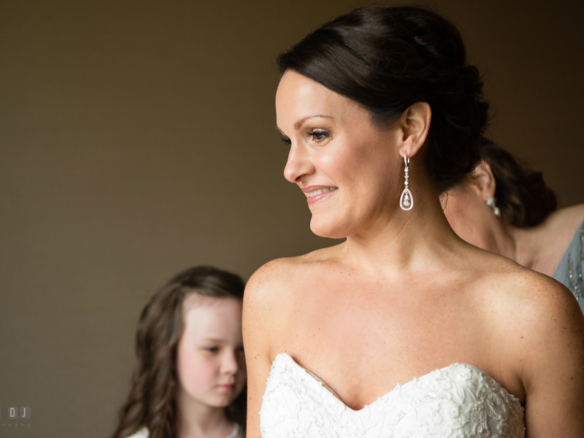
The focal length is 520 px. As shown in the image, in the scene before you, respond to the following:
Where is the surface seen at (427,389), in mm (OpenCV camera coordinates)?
(296, 372, 1145)

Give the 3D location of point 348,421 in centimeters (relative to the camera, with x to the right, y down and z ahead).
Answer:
(13, 45, 118)

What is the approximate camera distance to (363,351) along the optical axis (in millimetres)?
1255

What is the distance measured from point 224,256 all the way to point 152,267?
429 millimetres

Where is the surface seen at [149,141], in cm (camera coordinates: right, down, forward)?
(-84, -46, 308)

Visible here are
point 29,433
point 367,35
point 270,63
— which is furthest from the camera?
point 270,63

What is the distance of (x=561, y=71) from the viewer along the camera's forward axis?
3895mm

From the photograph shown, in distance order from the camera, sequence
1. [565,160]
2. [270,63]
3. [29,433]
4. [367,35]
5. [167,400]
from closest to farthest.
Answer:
1. [367,35]
2. [167,400]
3. [29,433]
4. [270,63]
5. [565,160]

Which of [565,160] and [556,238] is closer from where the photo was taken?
[556,238]

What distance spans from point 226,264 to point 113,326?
741 millimetres

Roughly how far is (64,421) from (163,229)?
118 centimetres

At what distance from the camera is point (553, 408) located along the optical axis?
118 centimetres

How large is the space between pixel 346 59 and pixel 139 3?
236 centimetres

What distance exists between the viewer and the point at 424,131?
4.16ft

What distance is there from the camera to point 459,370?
116 cm

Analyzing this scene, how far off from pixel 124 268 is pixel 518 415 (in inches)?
93.2

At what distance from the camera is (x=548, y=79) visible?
3.88 metres

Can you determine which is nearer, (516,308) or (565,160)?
(516,308)

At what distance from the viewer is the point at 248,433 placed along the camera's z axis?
1491mm

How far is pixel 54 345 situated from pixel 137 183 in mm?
1011

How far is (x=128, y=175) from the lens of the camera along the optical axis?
10.00ft

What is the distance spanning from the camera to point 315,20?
341cm

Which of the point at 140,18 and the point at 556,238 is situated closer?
the point at 556,238
